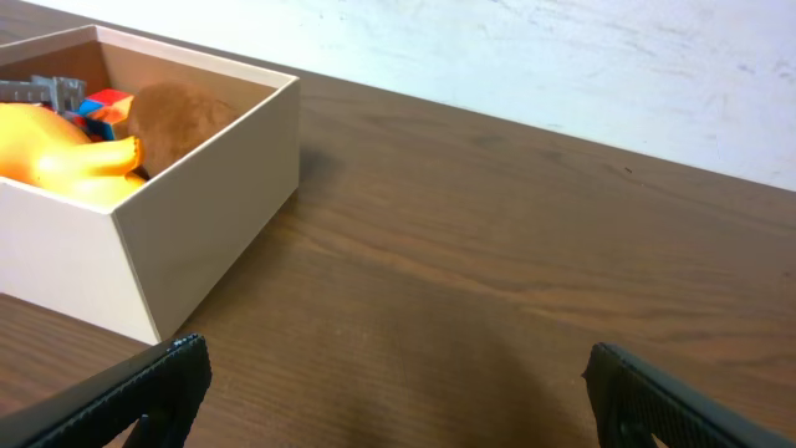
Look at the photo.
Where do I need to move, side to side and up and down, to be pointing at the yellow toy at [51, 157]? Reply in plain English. Shift it 0.189 meters to the left and 0.013 meters up.
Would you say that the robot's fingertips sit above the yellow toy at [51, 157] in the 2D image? No.
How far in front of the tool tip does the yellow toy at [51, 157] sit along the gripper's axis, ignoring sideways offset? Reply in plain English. It's 0.141 meters.
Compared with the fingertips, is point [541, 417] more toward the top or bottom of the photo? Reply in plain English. Point [541, 417] is closer to the bottom edge than the fingertips.
